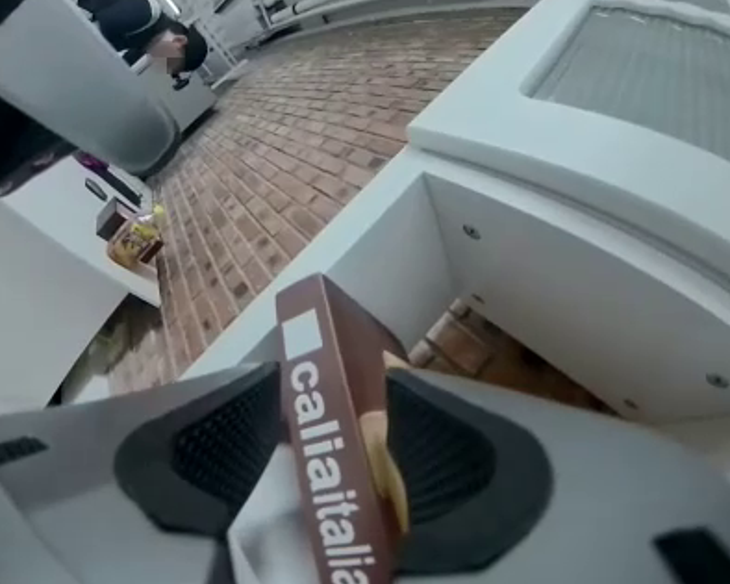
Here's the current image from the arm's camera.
point (x=551, y=388) camera range	0.342 metres.
depth at point (x=251, y=408)	0.081 metres.
closest to lens, point (x=221, y=71) or point (x=549, y=186)	Point (x=549, y=186).
lens-to-point (x=330, y=399) distance	0.120 metres.
est. distance point (x=251, y=408) to point (x=549, y=186)	0.168 metres.
point (x=595, y=288) z-depth	0.138 metres.
depth of point (x=571, y=117)	0.125 metres.
